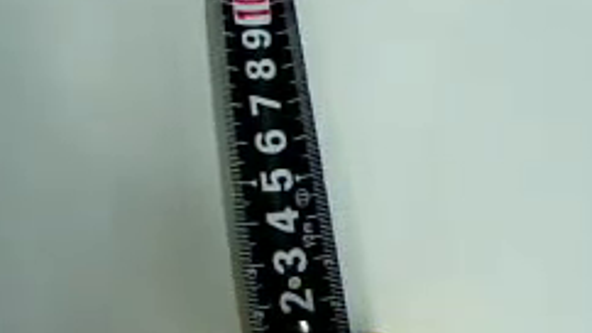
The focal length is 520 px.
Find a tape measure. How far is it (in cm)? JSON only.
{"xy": [284, 236], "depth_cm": 11.9}
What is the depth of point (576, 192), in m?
0.14
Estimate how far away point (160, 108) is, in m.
0.15
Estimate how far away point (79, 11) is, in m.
0.16
